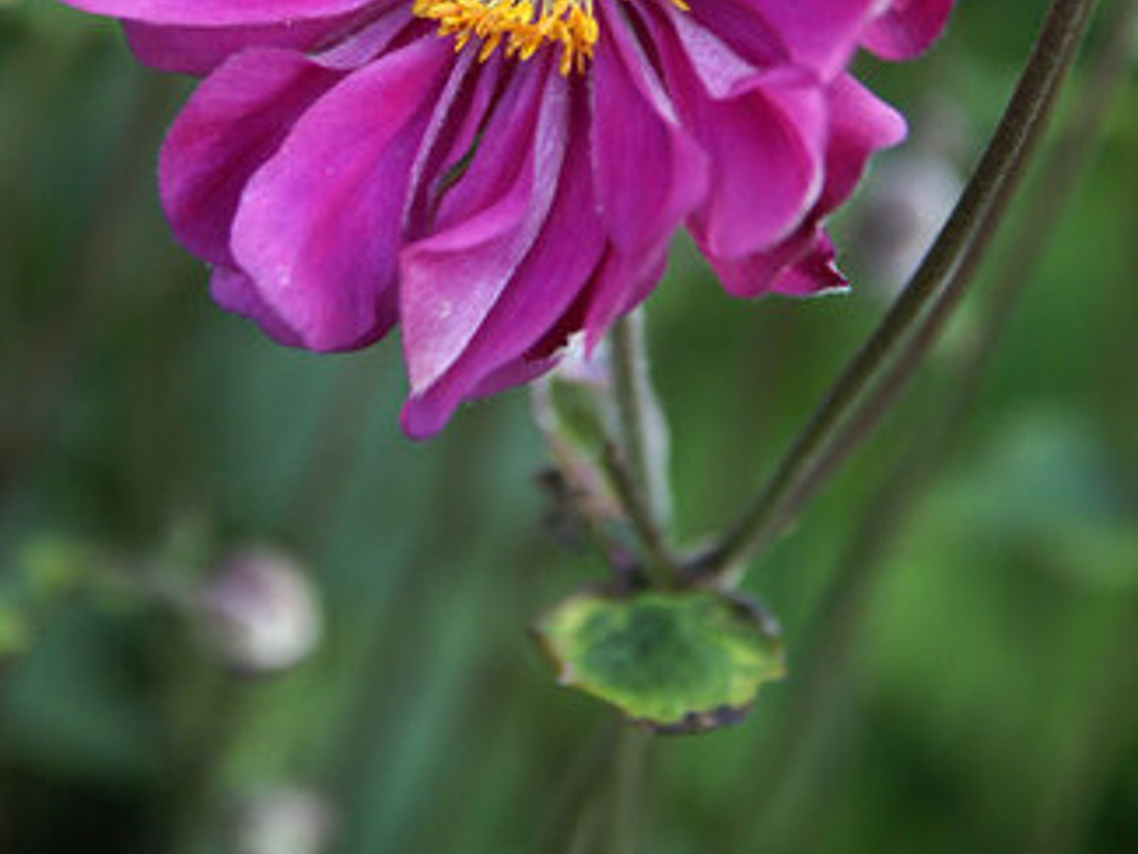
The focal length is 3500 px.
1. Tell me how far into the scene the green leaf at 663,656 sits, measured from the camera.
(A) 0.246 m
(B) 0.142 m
(A) 0.246 m
